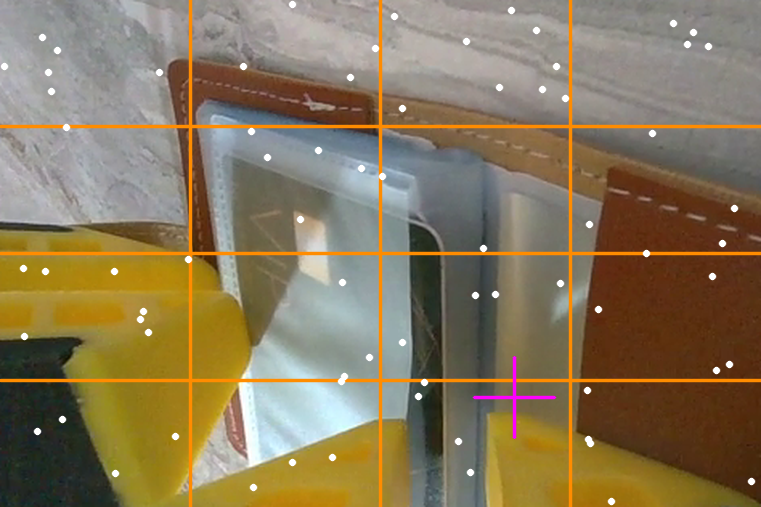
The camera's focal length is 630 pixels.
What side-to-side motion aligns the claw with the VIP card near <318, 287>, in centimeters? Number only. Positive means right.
-2.1

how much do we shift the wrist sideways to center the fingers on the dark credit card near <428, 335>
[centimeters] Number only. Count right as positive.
-0.3

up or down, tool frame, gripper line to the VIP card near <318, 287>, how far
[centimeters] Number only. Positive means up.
+1.5

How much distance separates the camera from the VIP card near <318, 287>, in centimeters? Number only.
10.5

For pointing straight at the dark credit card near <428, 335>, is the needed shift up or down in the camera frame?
up

